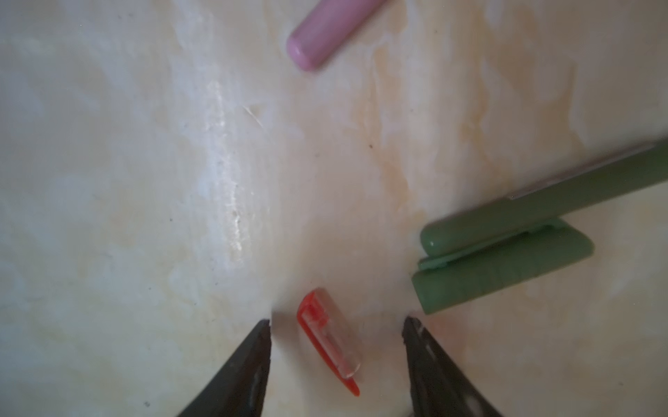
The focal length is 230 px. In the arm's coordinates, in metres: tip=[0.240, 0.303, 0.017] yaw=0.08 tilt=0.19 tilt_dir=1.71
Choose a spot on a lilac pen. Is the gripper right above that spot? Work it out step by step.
Lilac pen: at (335, 18)
Spot straight below the gripper: (334, 323)
Gap right in the image ~ 0.000 m
Gap up in the image ~ 0.101 m
Image right, in the arm's axes = (cos(yaw), sin(yaw)) = (cos(0.08), sin(0.08)) = (0.997, 0.080)
Image up, in the arm's axes = (-sin(yaw), cos(yaw)) = (-0.080, 0.997)
Move = gap right * image right + gap up * image up = 0.000 * (0.997, 0.080) + 0.101 * (-0.080, 0.997) = (-0.008, 0.101) m
Target = tip + move = (0.240, 0.303) + (-0.008, 0.101) = (0.232, 0.404) m
Distance to move = sqrt((-0.008)**2 + 0.101**2) = 0.101 m
Lined up (within 0.02 m)? 0.101 >= 0.02, so no
